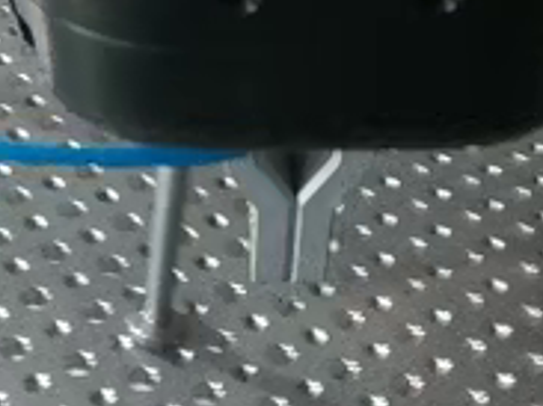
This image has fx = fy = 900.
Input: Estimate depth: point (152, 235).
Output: 24.9 centimeters
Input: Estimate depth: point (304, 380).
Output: 27.7 centimeters
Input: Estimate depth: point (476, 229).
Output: 33.9 centimeters
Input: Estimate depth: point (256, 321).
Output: 29.0 centimeters
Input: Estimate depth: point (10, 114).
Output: 33.9 centimeters
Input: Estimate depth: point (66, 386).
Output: 26.2 centimeters
